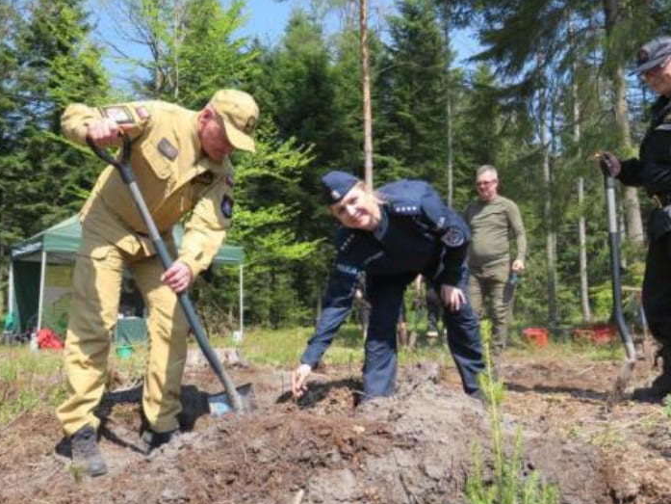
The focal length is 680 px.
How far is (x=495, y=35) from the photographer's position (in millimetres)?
11944

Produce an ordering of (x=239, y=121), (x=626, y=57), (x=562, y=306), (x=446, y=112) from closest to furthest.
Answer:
(x=239, y=121)
(x=626, y=57)
(x=446, y=112)
(x=562, y=306)

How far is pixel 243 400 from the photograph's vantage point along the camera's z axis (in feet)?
11.6

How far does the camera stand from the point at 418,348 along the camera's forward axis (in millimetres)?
7705

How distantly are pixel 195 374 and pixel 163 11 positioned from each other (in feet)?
44.0

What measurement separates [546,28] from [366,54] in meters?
4.23

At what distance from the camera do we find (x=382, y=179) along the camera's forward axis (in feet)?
82.3

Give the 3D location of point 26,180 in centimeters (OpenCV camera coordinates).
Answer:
(-1078, -248, 2330)

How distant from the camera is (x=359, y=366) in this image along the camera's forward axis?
5.53m

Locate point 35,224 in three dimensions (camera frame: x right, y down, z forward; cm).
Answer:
(-1046, -97, 2325)

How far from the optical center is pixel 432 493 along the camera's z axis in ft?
7.77

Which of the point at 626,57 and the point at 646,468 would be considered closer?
the point at 646,468

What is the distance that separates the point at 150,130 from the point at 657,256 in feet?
9.22

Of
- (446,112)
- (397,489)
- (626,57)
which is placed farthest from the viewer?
(446,112)

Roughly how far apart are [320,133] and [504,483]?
72.2 feet

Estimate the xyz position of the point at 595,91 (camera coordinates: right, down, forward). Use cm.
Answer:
(404, -250, 1065)

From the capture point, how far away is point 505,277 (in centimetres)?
592

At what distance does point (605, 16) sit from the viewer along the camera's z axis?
11209 mm

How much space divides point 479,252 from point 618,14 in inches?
278

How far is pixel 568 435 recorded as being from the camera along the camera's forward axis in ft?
9.62

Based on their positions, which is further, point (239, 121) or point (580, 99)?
point (580, 99)

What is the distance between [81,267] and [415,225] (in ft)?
5.43

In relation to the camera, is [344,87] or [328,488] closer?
[328,488]
